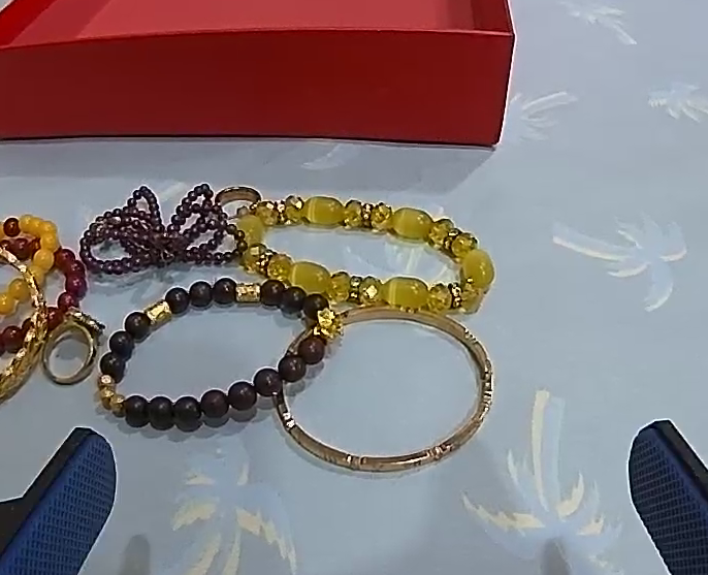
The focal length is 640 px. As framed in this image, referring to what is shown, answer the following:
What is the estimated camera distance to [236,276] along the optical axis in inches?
8.35

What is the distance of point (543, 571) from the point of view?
0.143 meters

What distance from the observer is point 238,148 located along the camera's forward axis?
25.5 centimetres

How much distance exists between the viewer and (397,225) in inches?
8.69

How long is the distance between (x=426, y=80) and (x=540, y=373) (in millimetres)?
118

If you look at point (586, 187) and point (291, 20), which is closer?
point (586, 187)

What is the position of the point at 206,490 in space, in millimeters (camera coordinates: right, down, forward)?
(-39, 54, 161)

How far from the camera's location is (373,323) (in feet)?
0.642

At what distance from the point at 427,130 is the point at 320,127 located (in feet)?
0.142

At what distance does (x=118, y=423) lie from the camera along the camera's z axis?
0.175m

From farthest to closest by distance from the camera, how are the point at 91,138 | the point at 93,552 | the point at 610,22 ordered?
the point at 610,22
the point at 91,138
the point at 93,552

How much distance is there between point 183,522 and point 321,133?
0.531ft

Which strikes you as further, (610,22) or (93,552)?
(610,22)

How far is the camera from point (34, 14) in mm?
287

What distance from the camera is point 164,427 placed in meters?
0.173

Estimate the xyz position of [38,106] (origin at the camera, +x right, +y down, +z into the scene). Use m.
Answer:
(-0.142, -0.079, 0.254)

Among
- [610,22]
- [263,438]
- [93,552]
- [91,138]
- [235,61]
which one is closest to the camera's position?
[93,552]

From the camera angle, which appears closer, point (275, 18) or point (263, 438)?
point (263, 438)

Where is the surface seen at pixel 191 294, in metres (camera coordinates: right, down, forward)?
(-0.052, 0.003, 0.200)

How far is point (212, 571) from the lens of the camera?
14.7cm

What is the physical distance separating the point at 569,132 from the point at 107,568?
237 mm

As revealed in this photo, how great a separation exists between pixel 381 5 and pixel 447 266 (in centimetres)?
20.1

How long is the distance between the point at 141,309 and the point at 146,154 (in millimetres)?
84
